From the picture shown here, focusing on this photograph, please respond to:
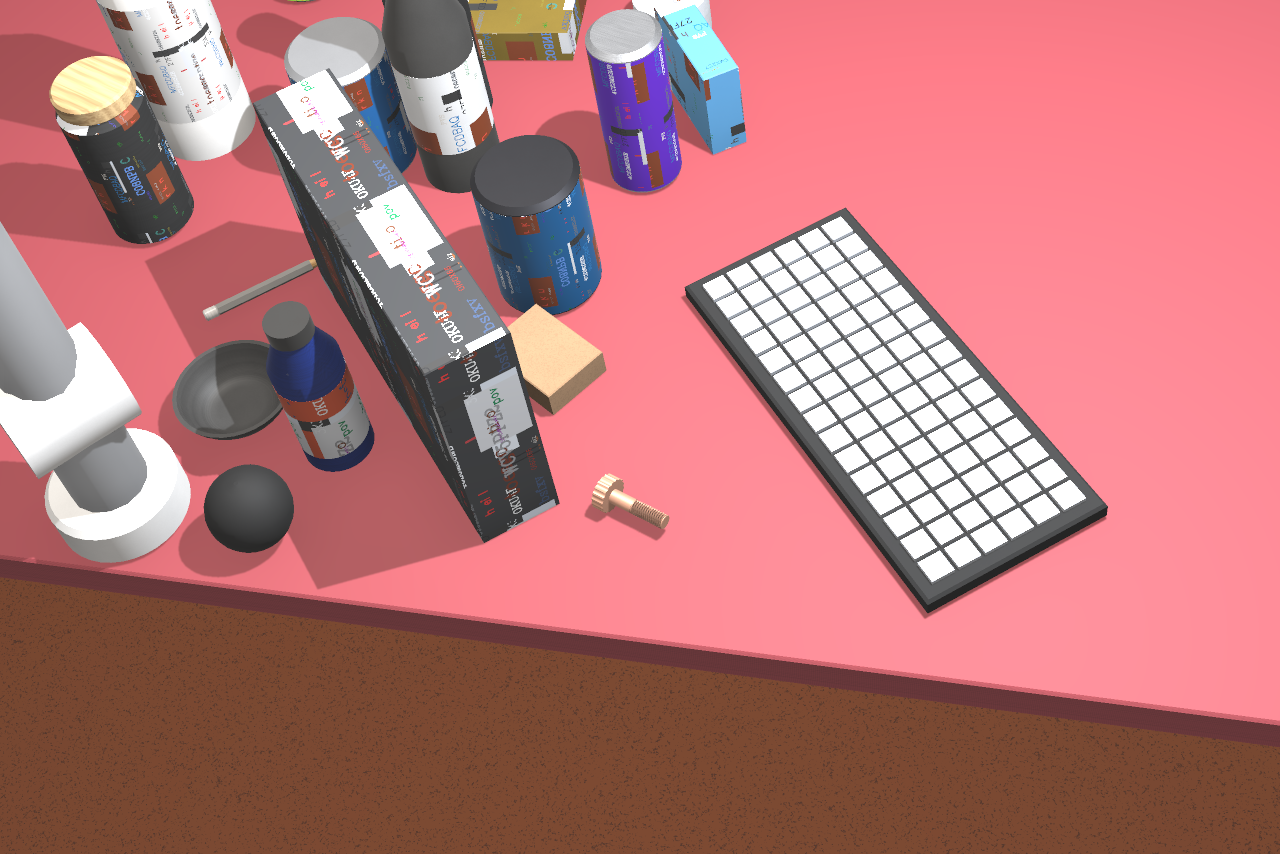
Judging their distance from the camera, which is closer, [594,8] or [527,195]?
[527,195]

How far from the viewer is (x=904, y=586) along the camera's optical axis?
112.0 centimetres

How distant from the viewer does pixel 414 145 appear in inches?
54.65

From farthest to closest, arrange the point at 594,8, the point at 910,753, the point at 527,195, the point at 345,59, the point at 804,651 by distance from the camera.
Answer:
the point at 910,753, the point at 594,8, the point at 345,59, the point at 527,195, the point at 804,651

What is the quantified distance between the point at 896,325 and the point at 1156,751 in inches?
32.08

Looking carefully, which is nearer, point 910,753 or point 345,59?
point 345,59

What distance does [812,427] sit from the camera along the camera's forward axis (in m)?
1.18

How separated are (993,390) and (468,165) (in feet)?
1.39

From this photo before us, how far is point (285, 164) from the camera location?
3.884 ft

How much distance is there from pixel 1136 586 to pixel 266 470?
0.55 meters

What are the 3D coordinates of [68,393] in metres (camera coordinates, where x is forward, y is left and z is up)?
(1.105, 0.343, 0.020)

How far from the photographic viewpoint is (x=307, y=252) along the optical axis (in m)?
1.35

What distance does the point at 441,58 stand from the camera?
1.26m

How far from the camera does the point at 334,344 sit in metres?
1.17

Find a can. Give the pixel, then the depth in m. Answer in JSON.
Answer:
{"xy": [634, 99], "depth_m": 1.265}

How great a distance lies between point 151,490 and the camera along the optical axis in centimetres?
119.3

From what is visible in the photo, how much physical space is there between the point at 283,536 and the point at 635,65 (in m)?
0.39

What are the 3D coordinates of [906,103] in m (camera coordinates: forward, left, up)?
(1.364, -0.197, 0.240)
